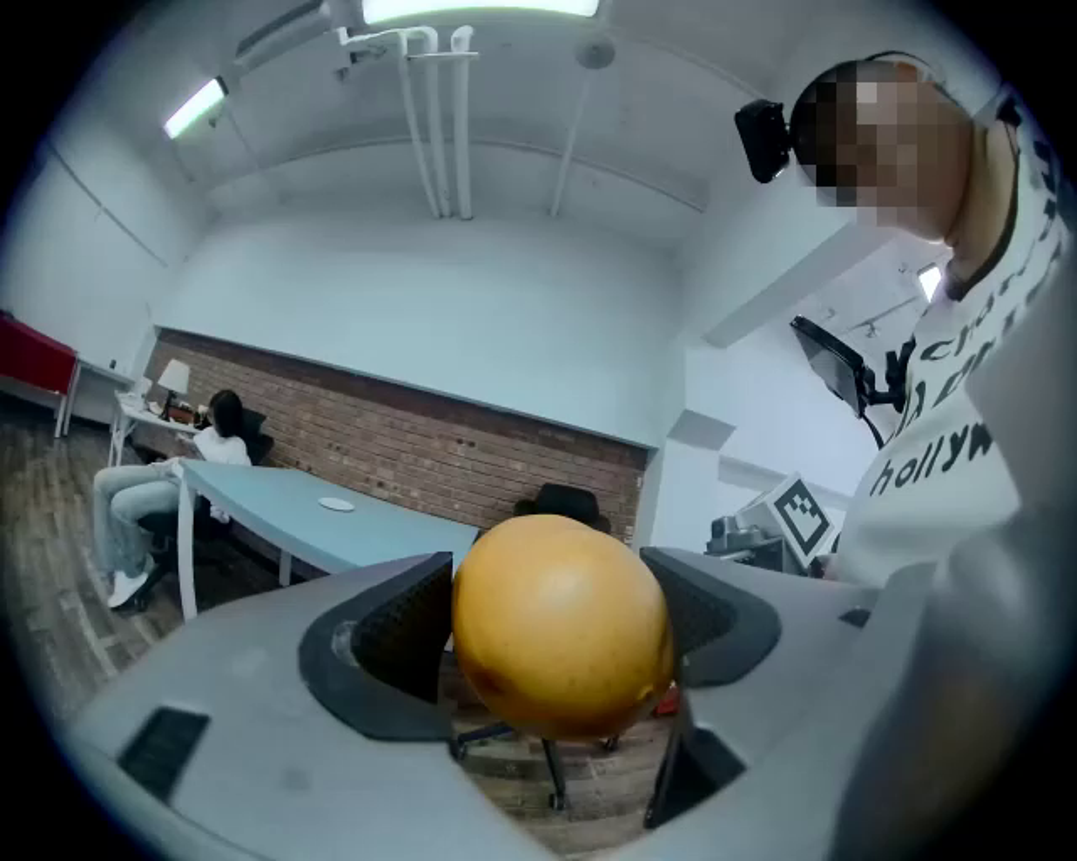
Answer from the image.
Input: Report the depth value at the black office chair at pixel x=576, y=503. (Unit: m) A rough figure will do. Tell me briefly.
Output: It's roughly 1.29 m from the lens.
